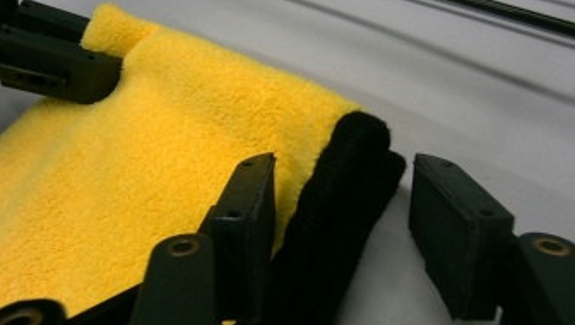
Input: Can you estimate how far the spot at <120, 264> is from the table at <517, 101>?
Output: 13.6 cm
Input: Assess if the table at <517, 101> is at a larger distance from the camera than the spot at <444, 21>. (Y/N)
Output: N
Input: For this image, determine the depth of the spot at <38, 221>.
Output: 13.3 cm
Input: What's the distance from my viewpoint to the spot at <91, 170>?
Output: 14.1 cm
